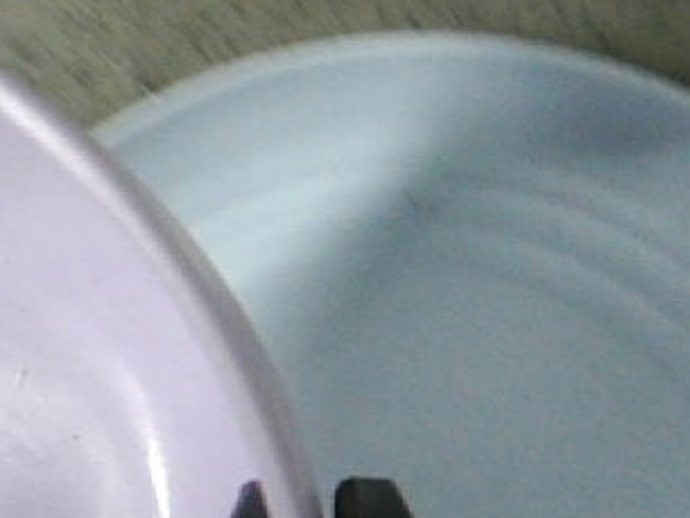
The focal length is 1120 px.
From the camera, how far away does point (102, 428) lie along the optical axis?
14.6 cm

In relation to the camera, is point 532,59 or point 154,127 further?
point 154,127

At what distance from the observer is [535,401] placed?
195 millimetres

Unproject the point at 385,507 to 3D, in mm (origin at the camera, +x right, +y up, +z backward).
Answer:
(4, -24, -108)

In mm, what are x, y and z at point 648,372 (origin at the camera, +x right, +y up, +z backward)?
(51, -19, -191)

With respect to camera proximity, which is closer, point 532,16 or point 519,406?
point 519,406

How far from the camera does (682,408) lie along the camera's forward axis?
188 millimetres

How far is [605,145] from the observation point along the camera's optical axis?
0.629 feet

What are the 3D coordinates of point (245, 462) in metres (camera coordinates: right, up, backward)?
(-0.011, -0.024, -0.129)

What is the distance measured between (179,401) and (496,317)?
0.08m

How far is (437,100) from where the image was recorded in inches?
7.95

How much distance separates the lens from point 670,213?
0.19m

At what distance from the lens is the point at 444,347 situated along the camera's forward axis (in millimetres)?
202

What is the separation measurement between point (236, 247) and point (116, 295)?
3.18 inches

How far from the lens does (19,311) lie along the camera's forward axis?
0.15m

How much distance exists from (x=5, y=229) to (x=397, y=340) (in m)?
0.09

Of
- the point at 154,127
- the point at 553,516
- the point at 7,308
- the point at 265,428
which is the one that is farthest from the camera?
the point at 154,127

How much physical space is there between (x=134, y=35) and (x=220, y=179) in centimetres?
5.2

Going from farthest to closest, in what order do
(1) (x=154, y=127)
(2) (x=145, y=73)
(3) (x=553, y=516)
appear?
(2) (x=145, y=73) → (1) (x=154, y=127) → (3) (x=553, y=516)

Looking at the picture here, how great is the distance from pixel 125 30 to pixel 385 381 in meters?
0.10

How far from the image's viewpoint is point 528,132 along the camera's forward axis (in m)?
0.20

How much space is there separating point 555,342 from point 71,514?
3.54 inches

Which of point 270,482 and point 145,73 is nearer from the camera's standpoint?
point 270,482
